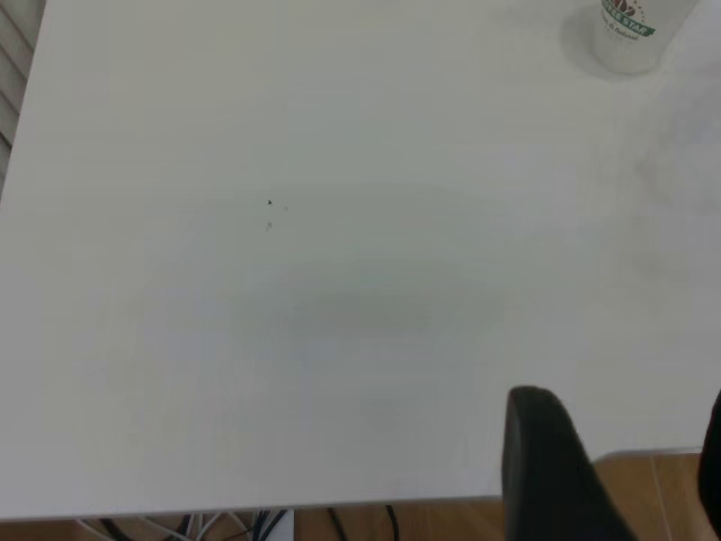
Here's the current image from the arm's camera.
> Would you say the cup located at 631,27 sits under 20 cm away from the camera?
No.
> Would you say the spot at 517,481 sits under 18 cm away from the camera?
Yes.
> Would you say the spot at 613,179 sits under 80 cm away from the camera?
Yes.
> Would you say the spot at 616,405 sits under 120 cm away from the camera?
Yes.
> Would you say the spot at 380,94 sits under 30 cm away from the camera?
No.
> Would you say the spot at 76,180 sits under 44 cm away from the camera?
No.
